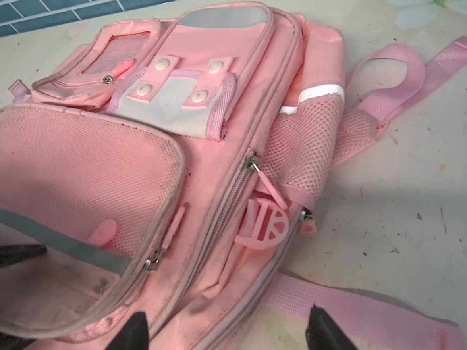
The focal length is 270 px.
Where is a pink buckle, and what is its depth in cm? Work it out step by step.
Location: (271, 224)
Endpoints: (255, 249), (274, 202)
Size in pixels = √((274 - 255)² + (249 - 202)²) = 51 px
True size ≈ 3.1 cm
Distance from the camera = focal length × true size / size in pixels = 270 × 3.1 / 51 = 16.4 cm
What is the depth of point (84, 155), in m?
0.206
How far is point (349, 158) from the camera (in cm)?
24.8
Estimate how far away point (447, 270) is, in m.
0.188
